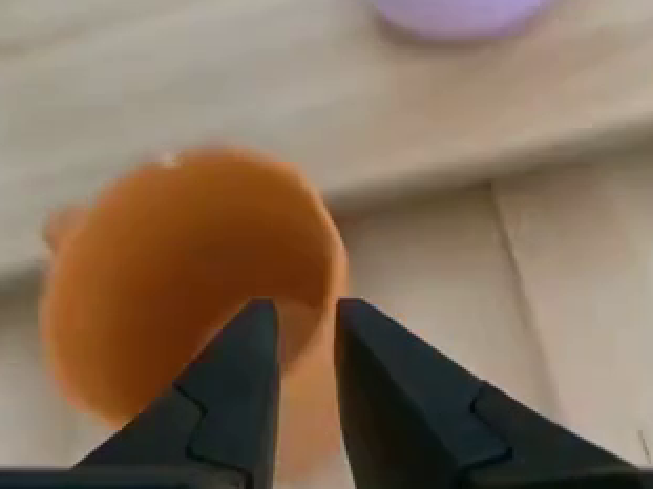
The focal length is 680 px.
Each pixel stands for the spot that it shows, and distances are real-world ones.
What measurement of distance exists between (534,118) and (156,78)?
0.532 feet

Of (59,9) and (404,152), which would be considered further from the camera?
(59,9)

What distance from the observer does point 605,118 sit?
245mm

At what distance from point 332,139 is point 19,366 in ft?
0.557

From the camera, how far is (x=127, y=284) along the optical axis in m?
0.181

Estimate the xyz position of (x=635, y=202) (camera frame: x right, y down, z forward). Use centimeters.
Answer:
(11.8, -1.7, 27.7)

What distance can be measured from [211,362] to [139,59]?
26.0 centimetres

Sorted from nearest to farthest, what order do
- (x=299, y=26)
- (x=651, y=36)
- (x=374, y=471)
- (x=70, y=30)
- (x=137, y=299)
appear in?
(x=374, y=471)
(x=137, y=299)
(x=651, y=36)
(x=299, y=26)
(x=70, y=30)

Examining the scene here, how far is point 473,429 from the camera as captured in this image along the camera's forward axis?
6.8cm

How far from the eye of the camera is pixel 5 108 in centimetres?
31.1

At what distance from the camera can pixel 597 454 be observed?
6.7 cm

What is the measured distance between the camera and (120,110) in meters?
0.294

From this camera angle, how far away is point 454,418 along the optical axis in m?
0.071

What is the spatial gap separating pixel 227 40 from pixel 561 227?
6.42 inches

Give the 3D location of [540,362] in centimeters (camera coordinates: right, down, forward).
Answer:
(7.5, 4.1, 25.3)

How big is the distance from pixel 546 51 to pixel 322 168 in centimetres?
9.6

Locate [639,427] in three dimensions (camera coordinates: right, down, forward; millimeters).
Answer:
(101, 59, 238)

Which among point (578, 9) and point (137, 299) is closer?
point (137, 299)

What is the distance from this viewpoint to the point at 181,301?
204 mm

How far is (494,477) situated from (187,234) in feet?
0.481

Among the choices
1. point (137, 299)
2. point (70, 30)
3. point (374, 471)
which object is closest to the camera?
point (374, 471)

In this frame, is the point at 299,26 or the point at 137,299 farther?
the point at 299,26

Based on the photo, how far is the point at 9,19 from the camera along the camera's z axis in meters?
0.346
